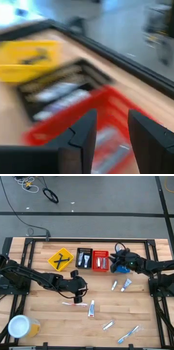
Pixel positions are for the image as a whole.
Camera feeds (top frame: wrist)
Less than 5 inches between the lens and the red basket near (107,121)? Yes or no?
No.

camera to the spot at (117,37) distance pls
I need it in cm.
238.0 centimeters.

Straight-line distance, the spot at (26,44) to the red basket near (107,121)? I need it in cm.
30.4 centimeters.

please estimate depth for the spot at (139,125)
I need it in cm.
8.1 centimeters.

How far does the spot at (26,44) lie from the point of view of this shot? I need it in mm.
431 millimeters.

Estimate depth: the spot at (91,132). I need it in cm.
7.5 centimeters.

